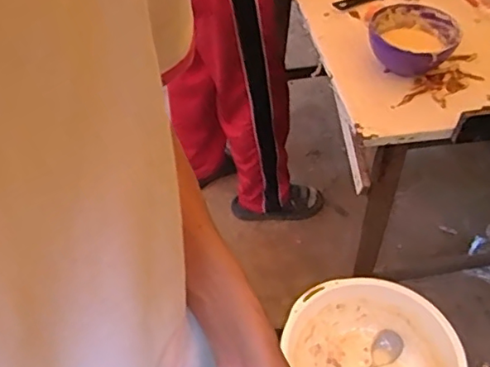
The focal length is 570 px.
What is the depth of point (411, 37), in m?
0.965
